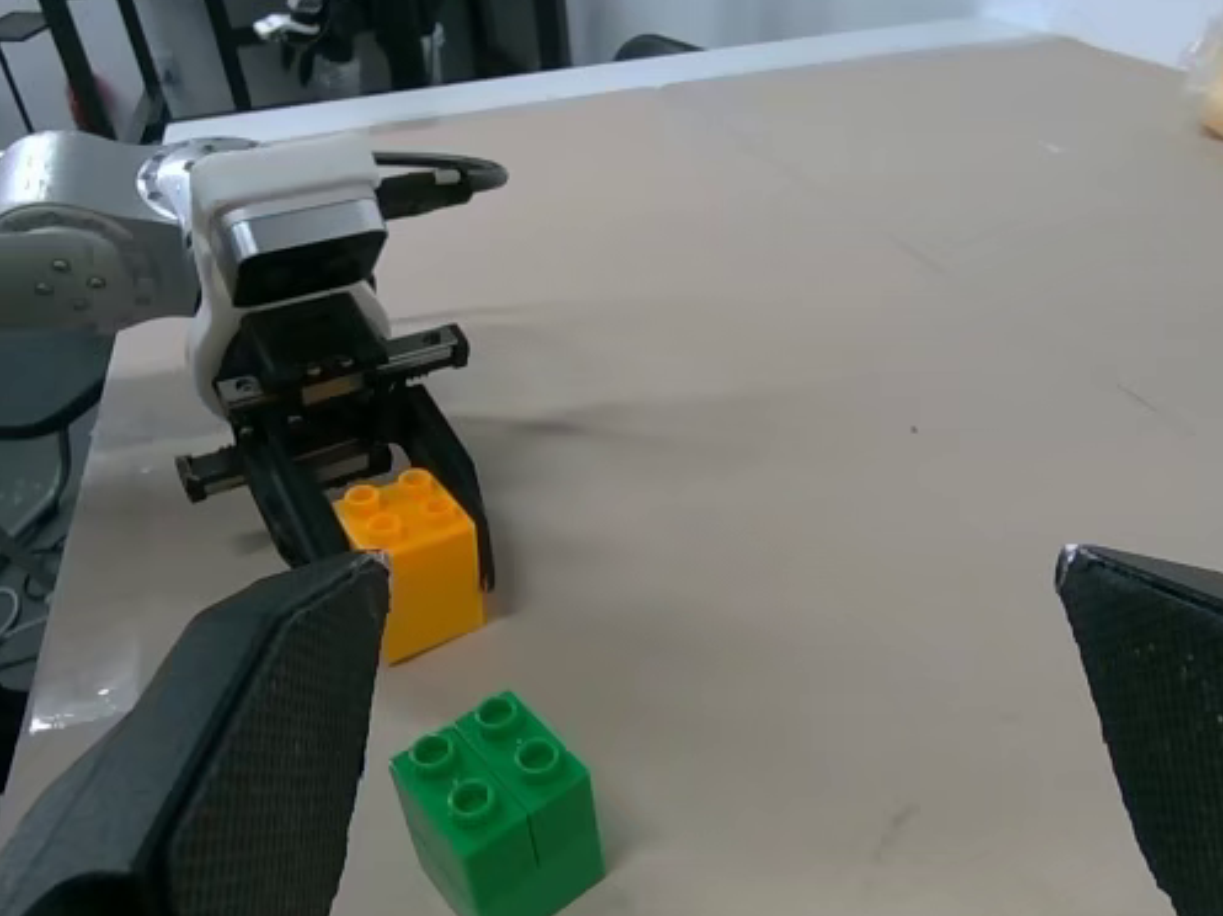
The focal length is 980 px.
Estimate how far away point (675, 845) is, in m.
0.220
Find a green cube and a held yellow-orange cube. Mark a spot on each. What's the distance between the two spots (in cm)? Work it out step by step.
Green cube: pixel (493, 816), depth ≈ 18.8 cm
Held yellow-orange cube: pixel (412, 560), depth ≈ 25.9 cm
Difference across the image ≈ 5.3 cm
Depth difference = 25.9 - 18.8 = 7.1 cm
Total distance = √(difference across the image² + depth difference²) = √(5.3² + 7.1²) = 8.9 cm
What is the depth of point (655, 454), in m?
0.350
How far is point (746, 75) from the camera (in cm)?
83.9
